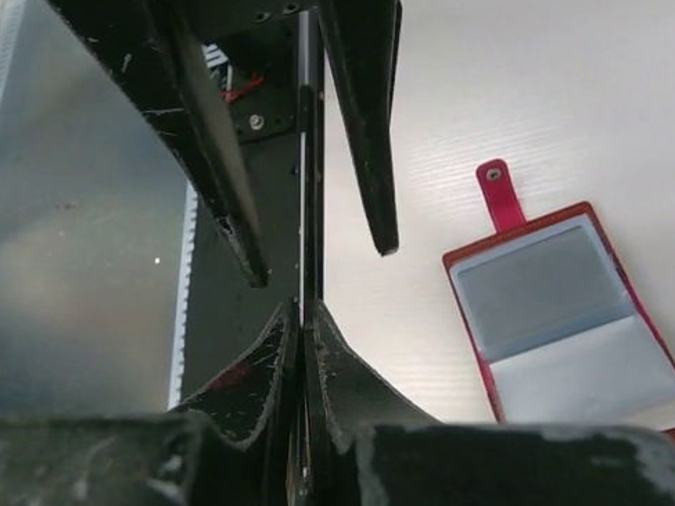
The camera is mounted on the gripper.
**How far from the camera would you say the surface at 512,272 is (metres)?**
Roughly 0.36 m.

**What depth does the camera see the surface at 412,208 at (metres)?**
0.42 m from the camera.

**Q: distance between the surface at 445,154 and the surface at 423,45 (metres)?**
Close to 0.11 m.

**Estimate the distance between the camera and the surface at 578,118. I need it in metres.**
The depth is 0.39 m.

